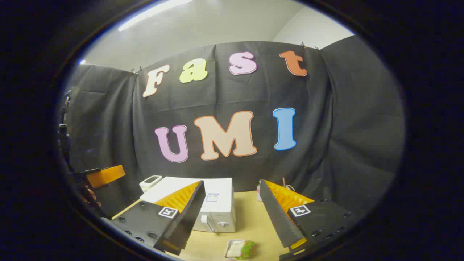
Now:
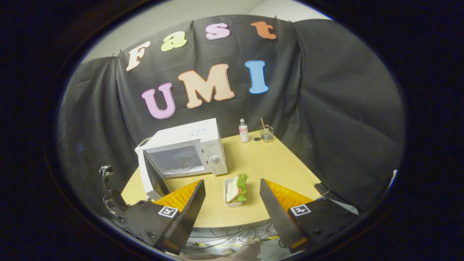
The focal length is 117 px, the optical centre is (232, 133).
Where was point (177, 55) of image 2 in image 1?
[196, 91]
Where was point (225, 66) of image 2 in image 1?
[250, 114]
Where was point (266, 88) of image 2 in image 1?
[294, 143]
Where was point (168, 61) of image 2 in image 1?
[185, 96]
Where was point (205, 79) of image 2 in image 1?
[225, 130]
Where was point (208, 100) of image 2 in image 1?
[226, 154]
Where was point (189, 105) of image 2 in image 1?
[204, 157]
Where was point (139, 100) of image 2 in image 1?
[152, 135]
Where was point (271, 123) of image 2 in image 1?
[293, 180]
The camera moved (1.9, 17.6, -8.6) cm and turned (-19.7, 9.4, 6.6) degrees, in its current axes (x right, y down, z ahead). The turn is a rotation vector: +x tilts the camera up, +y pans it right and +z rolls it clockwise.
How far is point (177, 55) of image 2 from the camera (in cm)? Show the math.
Match in image 1: (196, 91)
Lens distortion: too large to triangulate
Depth ≈ 60.0 cm
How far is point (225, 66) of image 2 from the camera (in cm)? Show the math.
Match in image 1: (250, 114)
Lens distortion: too large to triangulate
Depth ≈ 69.6 cm
